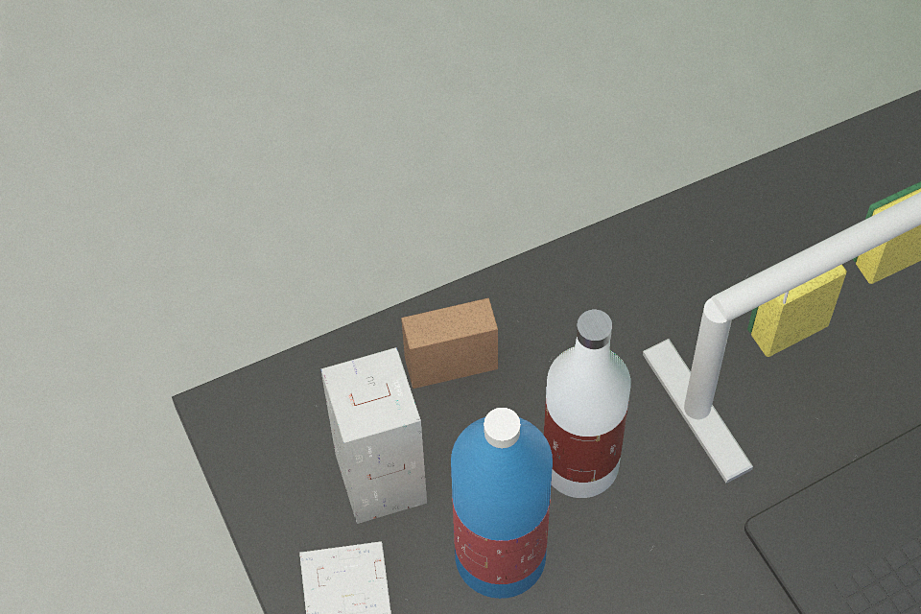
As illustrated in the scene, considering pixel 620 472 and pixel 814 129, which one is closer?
pixel 620 472

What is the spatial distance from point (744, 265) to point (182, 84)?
117.4 centimetres

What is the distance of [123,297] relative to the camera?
2835mm

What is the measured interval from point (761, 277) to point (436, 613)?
0.446 metres

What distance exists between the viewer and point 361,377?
1.829 m

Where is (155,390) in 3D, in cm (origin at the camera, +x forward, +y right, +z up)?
(276.9, -41.5, -11.4)

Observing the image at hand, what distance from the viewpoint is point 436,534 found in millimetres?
1971

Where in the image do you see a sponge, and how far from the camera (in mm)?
(796, 313), 1931 mm

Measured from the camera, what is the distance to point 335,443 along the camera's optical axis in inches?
76.87

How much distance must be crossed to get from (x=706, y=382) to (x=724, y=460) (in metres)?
0.100

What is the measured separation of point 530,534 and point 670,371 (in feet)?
0.987

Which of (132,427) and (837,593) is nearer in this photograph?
(837,593)

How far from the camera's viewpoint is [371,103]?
297.8 centimetres

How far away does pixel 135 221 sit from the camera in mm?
2892

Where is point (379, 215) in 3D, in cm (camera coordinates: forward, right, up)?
(289.1, -11.5, 13.0)

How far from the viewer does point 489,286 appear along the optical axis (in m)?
2.095

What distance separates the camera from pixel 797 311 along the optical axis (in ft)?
6.326

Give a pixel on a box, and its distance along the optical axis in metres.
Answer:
(450,342), 1.971 metres
